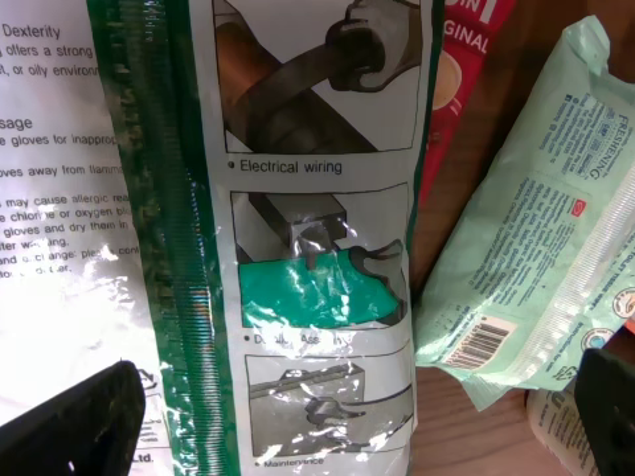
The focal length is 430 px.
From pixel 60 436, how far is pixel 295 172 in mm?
66

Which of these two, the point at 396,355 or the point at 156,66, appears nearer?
the point at 156,66

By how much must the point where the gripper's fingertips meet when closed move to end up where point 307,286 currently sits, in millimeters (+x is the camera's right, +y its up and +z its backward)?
(-10, 22, -17)

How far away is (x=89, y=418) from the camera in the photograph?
0.079 metres

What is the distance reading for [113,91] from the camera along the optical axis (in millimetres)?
96

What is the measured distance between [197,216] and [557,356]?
13.7 centimetres

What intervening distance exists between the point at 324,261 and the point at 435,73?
58 millimetres

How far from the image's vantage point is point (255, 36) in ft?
0.295

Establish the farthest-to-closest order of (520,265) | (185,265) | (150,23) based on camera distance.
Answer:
1. (520,265)
2. (185,265)
3. (150,23)

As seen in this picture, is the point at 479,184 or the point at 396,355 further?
the point at 479,184

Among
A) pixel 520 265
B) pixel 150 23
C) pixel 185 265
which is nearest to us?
pixel 150 23

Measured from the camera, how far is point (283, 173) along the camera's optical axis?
0.330 ft

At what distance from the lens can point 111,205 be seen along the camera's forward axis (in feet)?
0.350

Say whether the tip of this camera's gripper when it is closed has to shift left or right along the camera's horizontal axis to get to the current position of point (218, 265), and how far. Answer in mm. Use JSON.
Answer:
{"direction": "left", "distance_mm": 32}

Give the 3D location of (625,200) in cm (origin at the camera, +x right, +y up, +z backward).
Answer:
(9.8, 1.2, -12.8)

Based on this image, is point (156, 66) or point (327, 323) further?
point (327, 323)

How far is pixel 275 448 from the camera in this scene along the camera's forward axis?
134 mm

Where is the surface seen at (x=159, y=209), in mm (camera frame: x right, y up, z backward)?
(-38, 7, -107)

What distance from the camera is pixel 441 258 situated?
5.89 inches

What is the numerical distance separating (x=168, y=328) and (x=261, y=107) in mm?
65

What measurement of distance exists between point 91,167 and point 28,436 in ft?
0.194

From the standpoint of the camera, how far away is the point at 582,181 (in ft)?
0.410

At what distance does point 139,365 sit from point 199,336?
0.020 metres

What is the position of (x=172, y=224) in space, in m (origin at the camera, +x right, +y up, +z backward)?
(-0.035, 0.003, -0.108)

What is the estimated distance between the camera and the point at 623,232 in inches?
5.21

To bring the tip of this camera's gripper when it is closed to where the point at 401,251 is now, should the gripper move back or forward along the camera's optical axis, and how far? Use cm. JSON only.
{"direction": "forward", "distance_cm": 2.2}

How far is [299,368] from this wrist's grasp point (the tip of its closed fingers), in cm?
3.0
